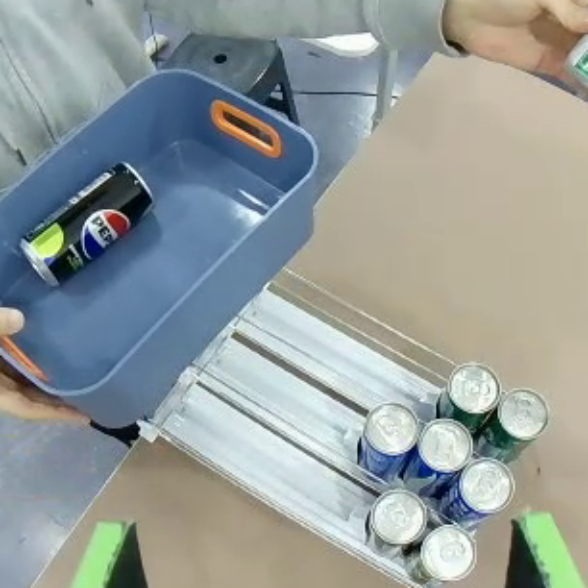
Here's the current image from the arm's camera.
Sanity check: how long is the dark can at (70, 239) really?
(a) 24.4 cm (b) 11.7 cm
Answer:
(b)
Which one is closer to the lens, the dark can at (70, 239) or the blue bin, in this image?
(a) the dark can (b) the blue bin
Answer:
(a)
